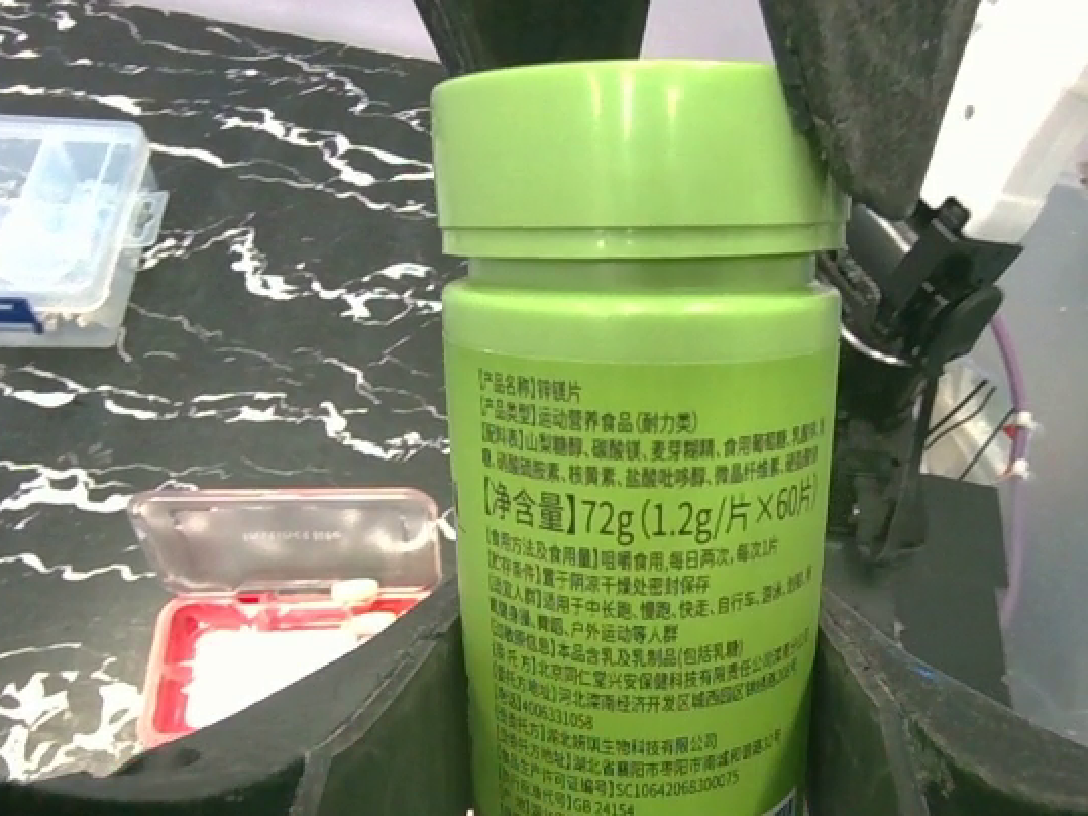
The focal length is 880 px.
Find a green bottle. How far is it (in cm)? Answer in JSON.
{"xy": [640, 207], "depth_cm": 8.3}
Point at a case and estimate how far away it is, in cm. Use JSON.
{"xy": [291, 566], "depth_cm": 39.4}
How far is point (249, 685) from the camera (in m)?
0.363
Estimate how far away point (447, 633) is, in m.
0.115
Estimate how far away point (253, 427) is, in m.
0.437
